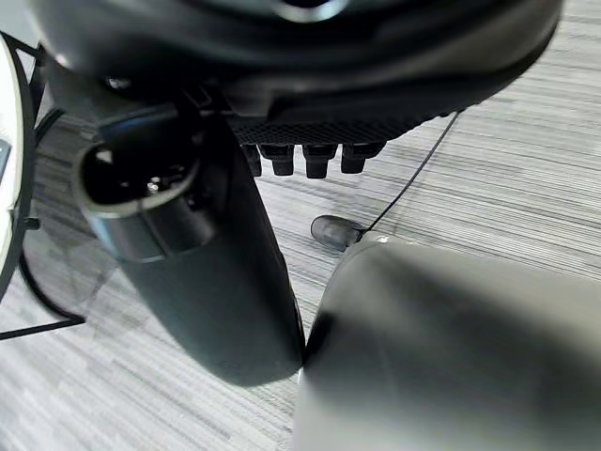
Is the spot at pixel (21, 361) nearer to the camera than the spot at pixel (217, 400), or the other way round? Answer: the spot at pixel (217, 400)
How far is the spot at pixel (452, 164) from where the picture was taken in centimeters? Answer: 58.3 centimetres
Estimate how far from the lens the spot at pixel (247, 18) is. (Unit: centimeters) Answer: 4.2 centimetres
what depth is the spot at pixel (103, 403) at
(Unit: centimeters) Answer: 73.8 centimetres
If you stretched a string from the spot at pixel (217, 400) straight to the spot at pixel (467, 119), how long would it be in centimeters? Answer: 80.5 centimetres
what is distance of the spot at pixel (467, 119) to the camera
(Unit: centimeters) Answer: 58.3 centimetres
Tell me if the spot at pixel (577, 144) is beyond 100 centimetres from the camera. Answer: nope
